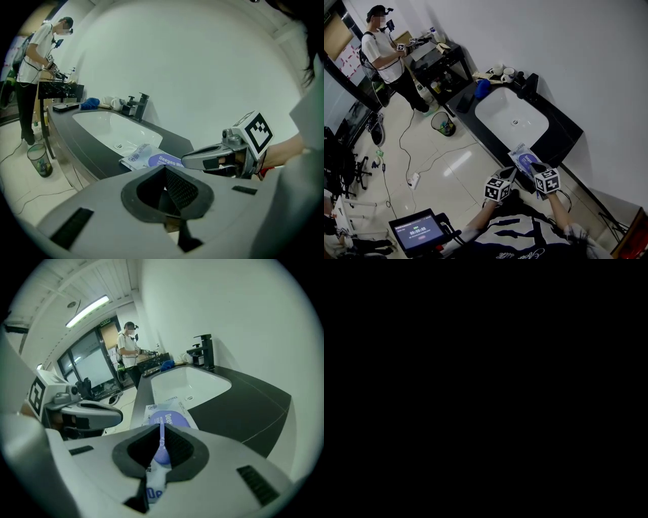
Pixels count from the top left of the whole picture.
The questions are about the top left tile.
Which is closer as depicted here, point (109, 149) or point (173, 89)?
point (109, 149)

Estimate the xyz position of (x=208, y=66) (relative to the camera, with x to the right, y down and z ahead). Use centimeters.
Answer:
(30.5, -42.1, 38.3)

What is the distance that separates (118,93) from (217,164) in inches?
28.85

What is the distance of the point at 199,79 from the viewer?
1.396 feet

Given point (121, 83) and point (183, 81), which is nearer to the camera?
point (183, 81)

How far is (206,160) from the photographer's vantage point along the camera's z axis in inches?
4.75

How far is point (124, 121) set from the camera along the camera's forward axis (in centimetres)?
47.8

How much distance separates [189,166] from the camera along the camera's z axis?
14.3cm

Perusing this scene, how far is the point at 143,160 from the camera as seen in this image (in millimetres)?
162

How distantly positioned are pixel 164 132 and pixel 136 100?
0.311 m

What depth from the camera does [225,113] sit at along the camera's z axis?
1.433 ft

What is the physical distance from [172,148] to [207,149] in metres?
0.195

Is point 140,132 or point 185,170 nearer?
point 185,170

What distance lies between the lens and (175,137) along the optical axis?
0.479 m

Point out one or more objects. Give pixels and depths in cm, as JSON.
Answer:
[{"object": "pack", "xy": [137, 154], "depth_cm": 17.5}]

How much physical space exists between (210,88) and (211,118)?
202 millimetres

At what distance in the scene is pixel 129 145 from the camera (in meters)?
0.445

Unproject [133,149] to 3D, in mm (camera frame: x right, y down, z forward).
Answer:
(-175, 123, 419)
